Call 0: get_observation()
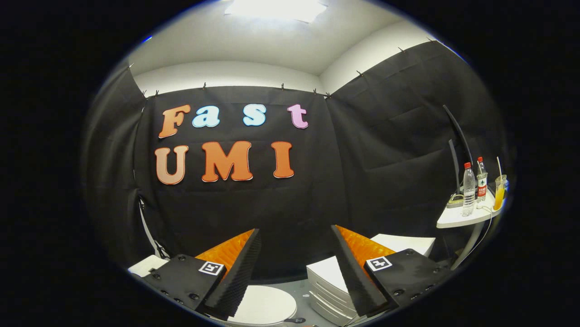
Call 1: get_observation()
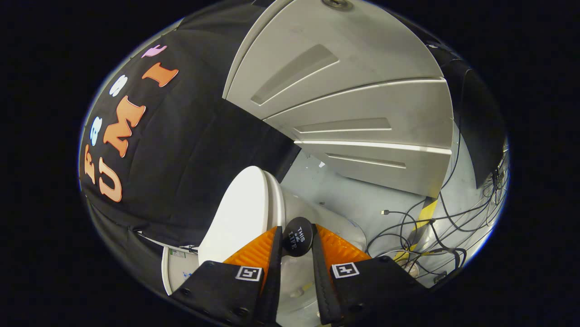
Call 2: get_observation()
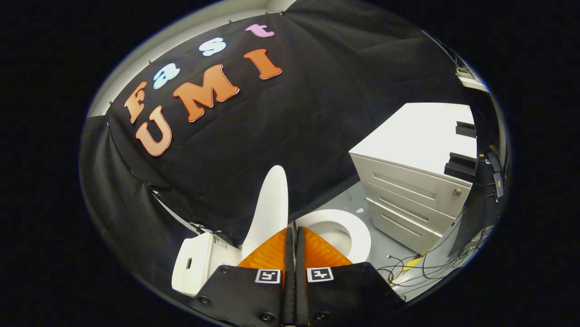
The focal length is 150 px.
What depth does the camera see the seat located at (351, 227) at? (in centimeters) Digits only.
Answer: 44.5
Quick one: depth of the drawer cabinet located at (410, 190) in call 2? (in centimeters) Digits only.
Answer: 32.9
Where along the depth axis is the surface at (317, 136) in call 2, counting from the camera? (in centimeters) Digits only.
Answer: 112.2
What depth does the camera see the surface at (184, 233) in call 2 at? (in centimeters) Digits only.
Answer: 94.1
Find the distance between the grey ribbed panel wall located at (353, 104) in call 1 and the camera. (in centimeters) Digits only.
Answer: 17.8
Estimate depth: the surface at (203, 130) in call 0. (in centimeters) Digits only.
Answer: 107.0
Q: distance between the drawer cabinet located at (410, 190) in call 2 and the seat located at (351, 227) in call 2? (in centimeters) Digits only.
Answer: 23.9
